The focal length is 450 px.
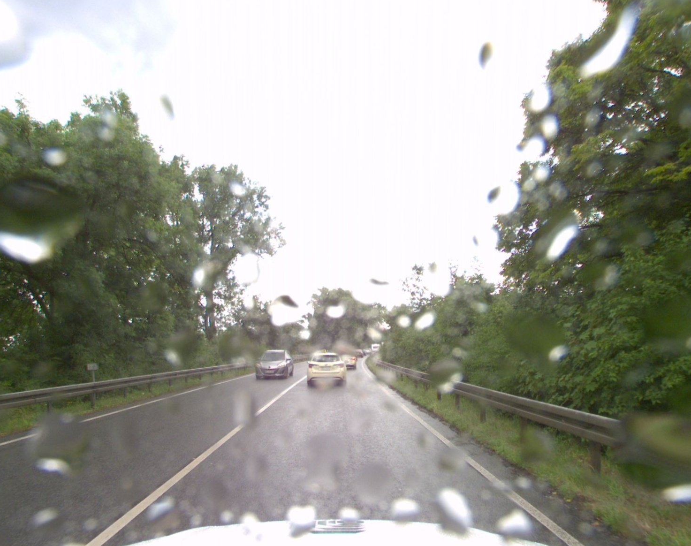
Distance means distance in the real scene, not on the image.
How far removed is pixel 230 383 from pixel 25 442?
1402 cm

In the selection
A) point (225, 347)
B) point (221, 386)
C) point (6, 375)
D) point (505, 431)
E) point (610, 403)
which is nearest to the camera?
point (610, 403)

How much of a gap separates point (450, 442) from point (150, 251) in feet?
60.1

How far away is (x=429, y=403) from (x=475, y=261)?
7.94 meters

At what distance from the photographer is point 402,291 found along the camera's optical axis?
50.8 metres

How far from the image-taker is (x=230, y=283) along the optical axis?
58.2m

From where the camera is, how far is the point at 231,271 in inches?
2076

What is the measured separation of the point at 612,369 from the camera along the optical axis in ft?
21.8

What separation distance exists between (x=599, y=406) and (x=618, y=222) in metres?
4.99

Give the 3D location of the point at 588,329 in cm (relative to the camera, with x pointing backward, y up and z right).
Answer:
(-768, -94, 397)

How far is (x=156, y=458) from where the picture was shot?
20.4 feet

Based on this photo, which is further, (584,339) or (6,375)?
(6,375)

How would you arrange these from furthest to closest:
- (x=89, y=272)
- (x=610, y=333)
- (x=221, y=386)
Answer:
(x=221, y=386) > (x=89, y=272) > (x=610, y=333)

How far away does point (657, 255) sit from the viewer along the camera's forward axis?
7.30 metres

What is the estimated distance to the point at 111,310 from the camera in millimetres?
14641

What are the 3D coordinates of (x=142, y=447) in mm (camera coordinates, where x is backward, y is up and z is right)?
(-6975, -2816, -3357)

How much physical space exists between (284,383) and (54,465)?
51.9ft

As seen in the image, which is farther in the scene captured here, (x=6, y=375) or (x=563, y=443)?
(x=6, y=375)

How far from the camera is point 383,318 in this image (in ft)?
219

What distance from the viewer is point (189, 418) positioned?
10.1m

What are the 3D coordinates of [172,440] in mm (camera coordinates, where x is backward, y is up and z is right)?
(-7311, -2823, -2981)

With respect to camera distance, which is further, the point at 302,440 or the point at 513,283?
the point at 513,283

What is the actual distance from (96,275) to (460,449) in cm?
1251
